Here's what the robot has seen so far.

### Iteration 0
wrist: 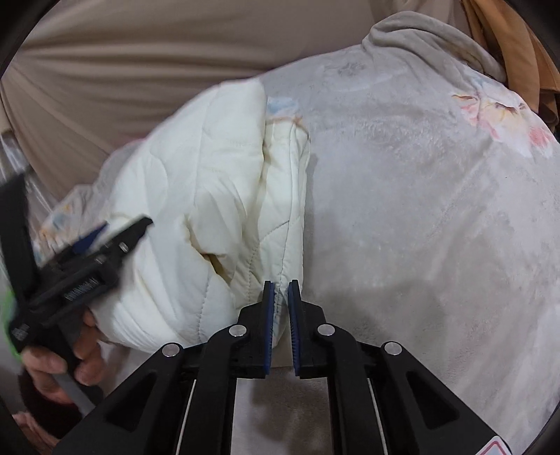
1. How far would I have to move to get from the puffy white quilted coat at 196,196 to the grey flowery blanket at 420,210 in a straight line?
16.7 cm
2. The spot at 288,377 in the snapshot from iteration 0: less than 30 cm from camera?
yes
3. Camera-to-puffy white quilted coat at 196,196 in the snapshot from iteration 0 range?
11.9 cm

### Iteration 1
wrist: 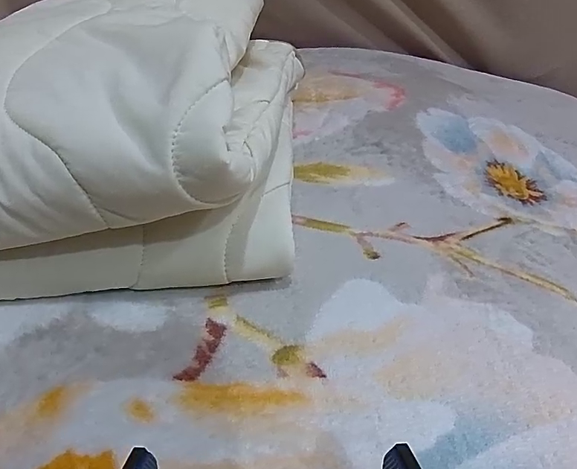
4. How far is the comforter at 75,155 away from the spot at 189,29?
7.1 cm
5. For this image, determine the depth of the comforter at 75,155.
15.4 cm
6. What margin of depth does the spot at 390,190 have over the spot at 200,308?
11.0 cm
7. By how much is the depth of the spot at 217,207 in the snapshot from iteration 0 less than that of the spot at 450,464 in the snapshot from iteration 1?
2.5 cm
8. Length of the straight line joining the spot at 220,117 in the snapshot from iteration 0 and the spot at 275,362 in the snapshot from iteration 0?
18.9 cm
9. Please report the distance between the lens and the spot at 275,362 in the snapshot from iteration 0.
13.0 cm
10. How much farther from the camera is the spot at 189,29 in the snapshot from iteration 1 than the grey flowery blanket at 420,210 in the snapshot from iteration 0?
2.6 cm
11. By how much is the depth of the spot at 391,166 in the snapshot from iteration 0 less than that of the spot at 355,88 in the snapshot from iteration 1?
22.0 cm
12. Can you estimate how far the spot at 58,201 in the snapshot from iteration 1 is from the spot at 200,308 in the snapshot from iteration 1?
7.9 cm
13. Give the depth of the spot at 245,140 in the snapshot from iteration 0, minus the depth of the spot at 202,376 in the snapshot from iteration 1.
-2.4 cm
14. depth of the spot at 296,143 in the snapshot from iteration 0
17.3 cm
